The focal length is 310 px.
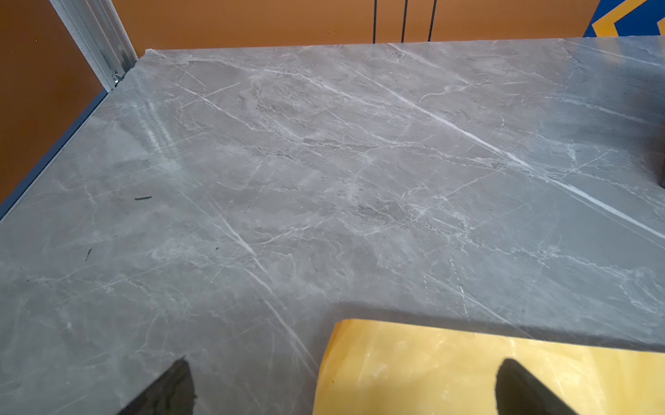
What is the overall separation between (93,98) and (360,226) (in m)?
0.35

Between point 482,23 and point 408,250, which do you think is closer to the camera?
point 408,250

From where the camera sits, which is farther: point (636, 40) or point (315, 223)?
point (636, 40)

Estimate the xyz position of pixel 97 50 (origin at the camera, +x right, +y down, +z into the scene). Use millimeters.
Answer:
(-278, -175, 382)

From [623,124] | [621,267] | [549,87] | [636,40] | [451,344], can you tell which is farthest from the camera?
[636,40]

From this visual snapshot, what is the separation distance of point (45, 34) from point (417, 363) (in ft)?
1.45

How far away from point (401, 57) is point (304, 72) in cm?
11.4

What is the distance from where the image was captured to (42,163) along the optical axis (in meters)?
0.28

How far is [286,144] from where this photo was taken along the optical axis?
0.889ft

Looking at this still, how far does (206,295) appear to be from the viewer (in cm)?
18.9

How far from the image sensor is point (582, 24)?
0.38m

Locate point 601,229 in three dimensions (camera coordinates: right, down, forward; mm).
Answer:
(178, 14, 198)

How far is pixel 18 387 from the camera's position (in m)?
0.17

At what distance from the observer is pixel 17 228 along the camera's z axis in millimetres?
231

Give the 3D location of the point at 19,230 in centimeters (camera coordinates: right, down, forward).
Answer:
(-21.7, 1.5, 23.0)

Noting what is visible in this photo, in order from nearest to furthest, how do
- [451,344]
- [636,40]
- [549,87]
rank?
[451,344]
[549,87]
[636,40]

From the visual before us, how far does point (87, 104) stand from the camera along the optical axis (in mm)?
355

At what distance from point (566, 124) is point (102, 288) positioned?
1.219ft

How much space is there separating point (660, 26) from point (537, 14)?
170 mm

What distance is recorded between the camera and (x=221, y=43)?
415 millimetres

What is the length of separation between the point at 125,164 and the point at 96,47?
21.5 cm

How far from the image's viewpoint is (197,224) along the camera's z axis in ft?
0.73
